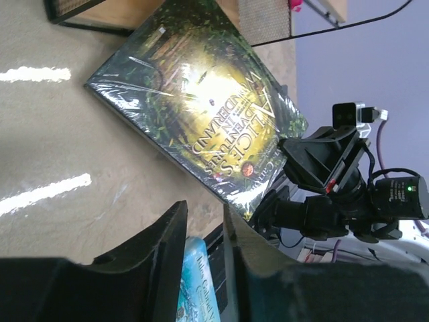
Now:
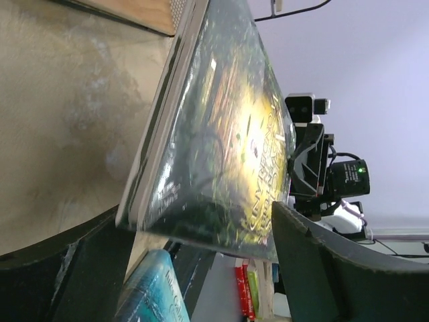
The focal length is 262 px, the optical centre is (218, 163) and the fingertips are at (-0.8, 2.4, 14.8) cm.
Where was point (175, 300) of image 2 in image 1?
[205, 283]
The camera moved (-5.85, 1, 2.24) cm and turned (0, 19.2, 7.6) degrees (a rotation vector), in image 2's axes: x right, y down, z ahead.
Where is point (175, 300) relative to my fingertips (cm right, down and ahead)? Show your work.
In image 1: (205, 283)
Lens distortion: small
Corrected for the turn = (205, 283) rotated by (0, -19.2, -7.6) degrees = (130, 298)
Parallax in x = 130 - 175 = -45 px
Pixels from centre = 130 - 218 = -88 px
Depth = (focal length * move right - pixels from centre * move ahead) / parallax = (262 * (-5.85) - (-88) * 2.24) / (-45) = (-1532.7 - (-197.12)) / (-45) = -1335.58 / (-45) = 29.7 cm
Right of the camera = (x - centre x) * depth / focal length = (175 - 218) * 29.7 / 262 = -4.9 cm
Down from the camera = (y - centre y) * depth / focal length = (300 - 163) * 29.7 / 262 = 15.5 cm
Offset = (right, down, depth) - fingertips = (-4.9, 15.5, 29.7) - (-0.8, 2.4, 14.8) = (-4.1, 13.1, 14.9) cm
Between the fingers? no
